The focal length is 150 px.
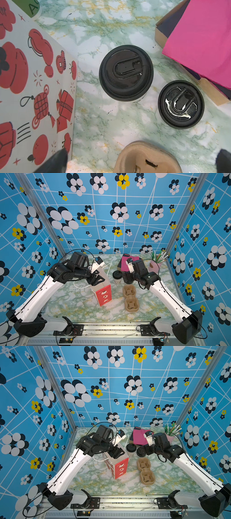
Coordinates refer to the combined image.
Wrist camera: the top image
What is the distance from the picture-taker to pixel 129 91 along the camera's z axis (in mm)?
228

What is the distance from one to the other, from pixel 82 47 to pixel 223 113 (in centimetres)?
35.7

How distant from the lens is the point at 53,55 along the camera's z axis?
29.6 centimetres

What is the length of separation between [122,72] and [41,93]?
0.13 m

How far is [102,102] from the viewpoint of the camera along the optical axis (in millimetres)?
362

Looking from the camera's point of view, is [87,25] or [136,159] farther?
[87,25]

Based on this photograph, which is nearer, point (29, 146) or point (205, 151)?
point (29, 146)

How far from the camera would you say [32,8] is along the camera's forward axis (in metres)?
0.43

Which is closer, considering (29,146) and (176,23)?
(29,146)

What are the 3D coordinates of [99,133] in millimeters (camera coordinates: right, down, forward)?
(-30, 91, 346)

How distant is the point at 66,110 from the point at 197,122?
254 mm

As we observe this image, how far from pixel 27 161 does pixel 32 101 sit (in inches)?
2.82

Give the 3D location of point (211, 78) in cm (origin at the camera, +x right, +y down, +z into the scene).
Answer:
(18.1, -1.3, 26.6)

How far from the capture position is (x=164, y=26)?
0.31 meters

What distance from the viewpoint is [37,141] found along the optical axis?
0.24 m

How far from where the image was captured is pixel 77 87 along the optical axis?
1.266ft

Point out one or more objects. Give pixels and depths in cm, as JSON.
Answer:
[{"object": "loose black lid", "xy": [181, 104], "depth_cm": 27.6}]

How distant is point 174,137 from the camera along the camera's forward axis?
30.7cm
